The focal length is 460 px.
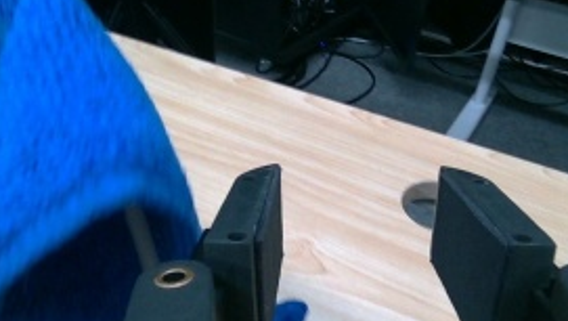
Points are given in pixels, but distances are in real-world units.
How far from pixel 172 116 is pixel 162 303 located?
0.35m

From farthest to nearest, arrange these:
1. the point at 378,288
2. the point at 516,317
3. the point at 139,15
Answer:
the point at 139,15
the point at 378,288
the point at 516,317

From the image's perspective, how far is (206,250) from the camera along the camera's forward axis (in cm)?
7.8

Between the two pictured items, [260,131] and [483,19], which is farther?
[483,19]

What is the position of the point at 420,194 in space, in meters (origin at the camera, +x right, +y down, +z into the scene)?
(0.100, 0.025, 0.325)

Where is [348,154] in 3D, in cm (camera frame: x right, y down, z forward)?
(5.2, -0.5, 36.0)

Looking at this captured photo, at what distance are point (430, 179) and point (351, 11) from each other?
1.70 m

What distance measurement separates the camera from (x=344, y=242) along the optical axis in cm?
29.0

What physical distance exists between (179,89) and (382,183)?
21.5 cm

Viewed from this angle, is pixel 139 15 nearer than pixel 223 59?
Yes

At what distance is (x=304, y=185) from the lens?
332mm

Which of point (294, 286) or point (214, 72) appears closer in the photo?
point (294, 286)

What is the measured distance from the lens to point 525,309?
74mm

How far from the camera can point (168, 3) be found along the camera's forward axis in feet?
4.85

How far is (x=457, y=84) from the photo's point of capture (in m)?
1.67

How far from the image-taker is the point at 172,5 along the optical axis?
4.835 ft

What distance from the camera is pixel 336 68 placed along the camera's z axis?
1773 millimetres

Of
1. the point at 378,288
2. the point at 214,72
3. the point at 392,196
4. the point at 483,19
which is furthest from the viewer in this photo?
the point at 483,19

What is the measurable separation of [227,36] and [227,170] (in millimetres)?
1408

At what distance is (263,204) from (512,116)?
1636mm

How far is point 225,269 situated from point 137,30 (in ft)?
4.99

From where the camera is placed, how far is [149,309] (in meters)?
0.07

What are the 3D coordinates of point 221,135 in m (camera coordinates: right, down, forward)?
(-0.050, -0.020, 0.381)
